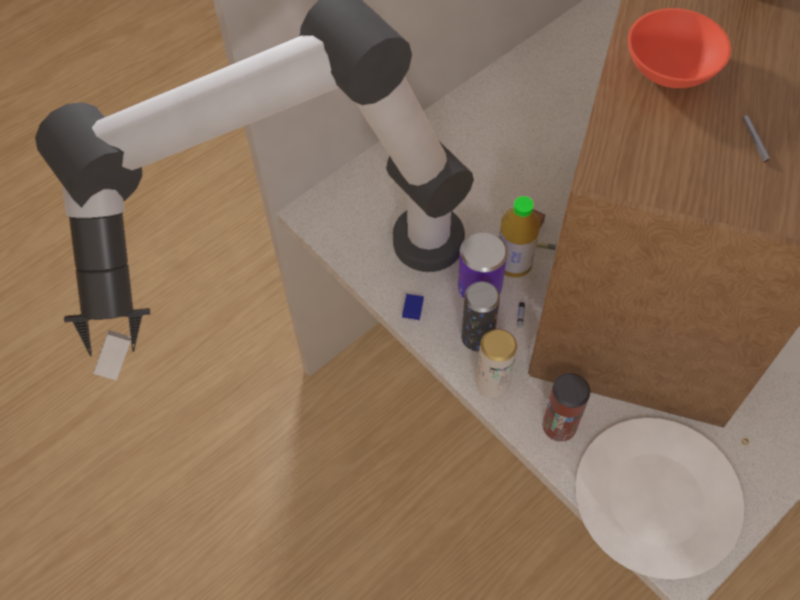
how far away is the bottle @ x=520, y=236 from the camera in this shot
roughly 1.42m
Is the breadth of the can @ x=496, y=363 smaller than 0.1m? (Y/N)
Y
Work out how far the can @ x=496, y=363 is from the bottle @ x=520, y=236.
roughly 0.23m
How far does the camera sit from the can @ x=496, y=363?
roughly 1.30m
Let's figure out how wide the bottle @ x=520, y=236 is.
roughly 0.06m
